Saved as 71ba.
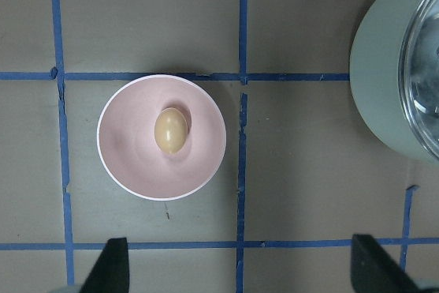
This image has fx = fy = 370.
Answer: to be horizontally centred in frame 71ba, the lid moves left.
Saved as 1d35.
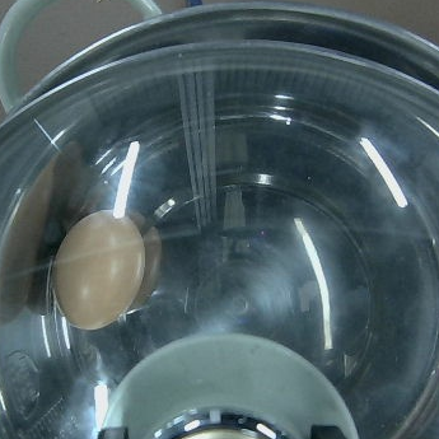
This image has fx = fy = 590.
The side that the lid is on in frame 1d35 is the left.
